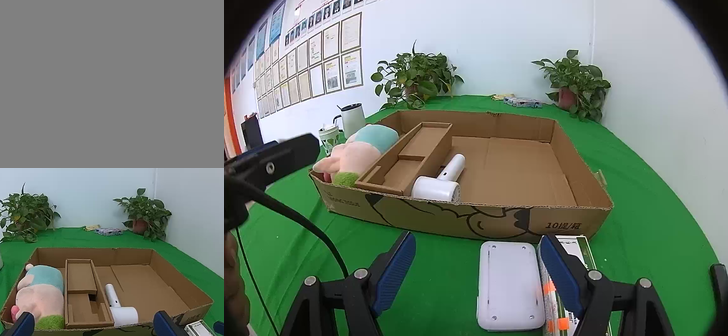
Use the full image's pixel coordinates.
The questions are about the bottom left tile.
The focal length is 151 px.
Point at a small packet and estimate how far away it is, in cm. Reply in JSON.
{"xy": [109, 231], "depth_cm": 102.1}
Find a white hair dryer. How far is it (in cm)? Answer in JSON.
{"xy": [121, 308], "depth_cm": 28.2}
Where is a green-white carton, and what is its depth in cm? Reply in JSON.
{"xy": [202, 332], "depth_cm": 23.4}
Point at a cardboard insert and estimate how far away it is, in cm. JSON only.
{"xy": [83, 293], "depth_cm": 34.3}
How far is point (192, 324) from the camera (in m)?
0.259
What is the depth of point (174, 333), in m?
0.076
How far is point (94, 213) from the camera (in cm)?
118.5
